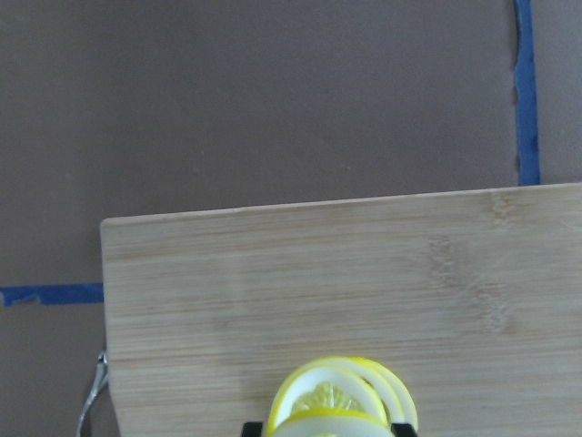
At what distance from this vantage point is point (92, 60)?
215 millimetres

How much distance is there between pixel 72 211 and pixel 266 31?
135 millimetres

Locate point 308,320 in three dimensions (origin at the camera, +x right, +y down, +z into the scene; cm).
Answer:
(0.8, 4.8, 19.6)

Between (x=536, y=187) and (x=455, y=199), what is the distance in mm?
37

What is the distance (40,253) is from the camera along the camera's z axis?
0.216m

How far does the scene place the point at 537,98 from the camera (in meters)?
0.206

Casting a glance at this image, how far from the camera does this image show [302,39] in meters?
0.211

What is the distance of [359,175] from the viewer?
8.27 inches

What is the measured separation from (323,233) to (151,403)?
11.3cm

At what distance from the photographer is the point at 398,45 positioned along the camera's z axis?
20.9 cm

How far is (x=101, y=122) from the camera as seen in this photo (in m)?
0.215

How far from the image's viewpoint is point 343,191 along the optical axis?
0.691 ft

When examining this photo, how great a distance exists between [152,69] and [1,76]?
0.080 m

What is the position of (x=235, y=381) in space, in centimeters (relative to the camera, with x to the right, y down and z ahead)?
(-2.7, 7.6, 19.6)

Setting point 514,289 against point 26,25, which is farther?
point 26,25

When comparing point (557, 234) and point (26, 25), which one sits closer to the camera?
point (557, 234)

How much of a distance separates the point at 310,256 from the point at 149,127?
0.345 feet

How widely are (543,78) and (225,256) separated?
17.7cm

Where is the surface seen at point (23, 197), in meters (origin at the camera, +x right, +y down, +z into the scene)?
(-0.139, -0.010, 0.216)

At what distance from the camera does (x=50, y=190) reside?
0.216m
